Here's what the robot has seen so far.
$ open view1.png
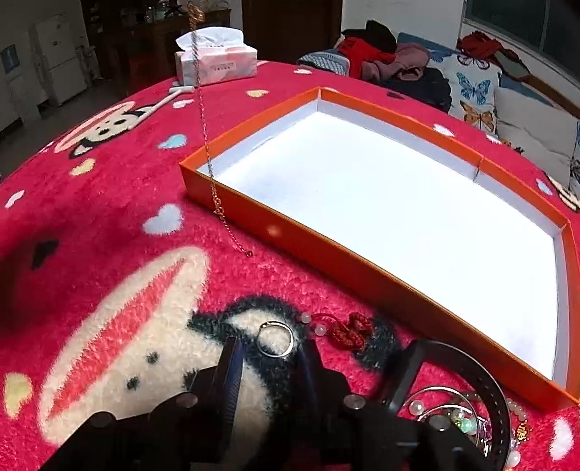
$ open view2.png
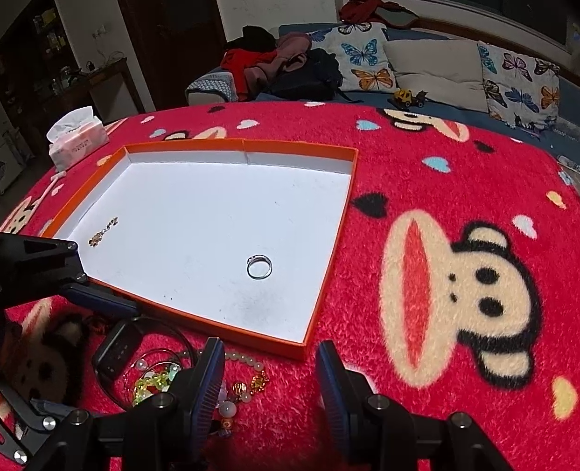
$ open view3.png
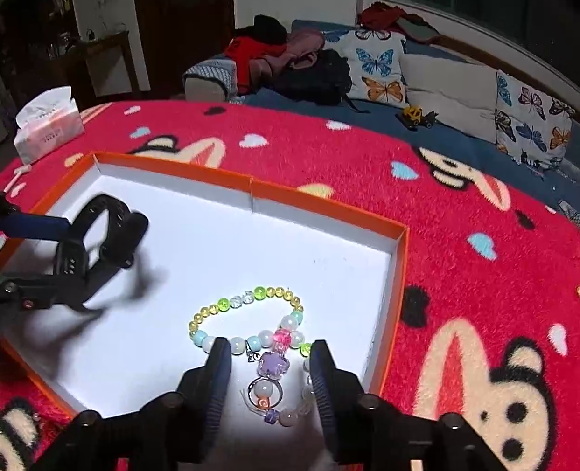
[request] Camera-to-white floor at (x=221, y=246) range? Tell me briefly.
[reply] The depth of the white floor at (x=221, y=246) is 7.9 inches.
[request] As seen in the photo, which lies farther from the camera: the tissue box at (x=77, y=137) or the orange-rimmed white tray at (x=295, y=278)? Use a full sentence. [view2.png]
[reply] As for the tissue box at (x=77, y=137) and the orange-rimmed white tray at (x=295, y=278), the farther away is the tissue box.
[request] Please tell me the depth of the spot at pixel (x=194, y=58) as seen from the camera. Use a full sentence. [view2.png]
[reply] The spot at pixel (x=194, y=58) appears at a camera distance of 77.2 inches.
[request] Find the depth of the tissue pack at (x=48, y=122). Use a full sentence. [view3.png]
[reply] From where the picture was taken, the tissue pack at (x=48, y=122) is about 11.8 inches away.
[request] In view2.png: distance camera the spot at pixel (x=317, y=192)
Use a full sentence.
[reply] In camera coordinates, the spot at pixel (x=317, y=192) has a depth of 10.3 inches.
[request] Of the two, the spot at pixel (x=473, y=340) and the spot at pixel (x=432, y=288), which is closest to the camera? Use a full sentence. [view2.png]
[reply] Between the spot at pixel (x=473, y=340) and the spot at pixel (x=432, y=288), the lens is nearest to the spot at pixel (x=473, y=340).
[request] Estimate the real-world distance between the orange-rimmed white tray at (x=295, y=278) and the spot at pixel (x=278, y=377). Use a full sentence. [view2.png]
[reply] The distance of the orange-rimmed white tray at (x=295, y=278) from the spot at pixel (x=278, y=377) is about 2.8 inches.
